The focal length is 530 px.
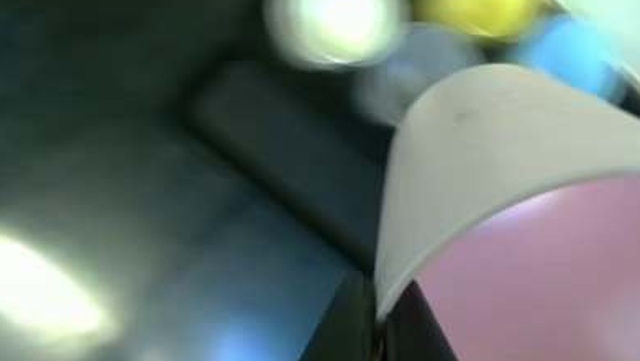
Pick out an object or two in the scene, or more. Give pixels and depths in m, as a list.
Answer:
- pink cup [608, 284]: 0.127 m

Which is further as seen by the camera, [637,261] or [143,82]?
[143,82]

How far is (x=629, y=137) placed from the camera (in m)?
0.082

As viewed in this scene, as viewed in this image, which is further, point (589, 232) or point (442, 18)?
point (442, 18)

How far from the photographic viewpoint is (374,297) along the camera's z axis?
90 mm

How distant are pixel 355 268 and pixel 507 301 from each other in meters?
0.305

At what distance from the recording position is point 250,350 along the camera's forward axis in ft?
1.382

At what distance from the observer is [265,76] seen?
42.4cm

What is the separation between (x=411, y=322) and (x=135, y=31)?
1.260 ft

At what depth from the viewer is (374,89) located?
0.374m

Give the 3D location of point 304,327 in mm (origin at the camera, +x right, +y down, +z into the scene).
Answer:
(-11, 115, 429)

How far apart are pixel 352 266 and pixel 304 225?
0.052m

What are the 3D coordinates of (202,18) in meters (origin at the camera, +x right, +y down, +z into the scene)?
(-0.091, -0.127, 0.415)

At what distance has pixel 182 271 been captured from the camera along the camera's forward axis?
0.413m

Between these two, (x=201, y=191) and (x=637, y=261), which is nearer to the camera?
(x=637, y=261)

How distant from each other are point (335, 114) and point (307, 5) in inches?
4.28

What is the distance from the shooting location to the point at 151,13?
16.09 inches

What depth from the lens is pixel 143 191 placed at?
40.8 centimetres
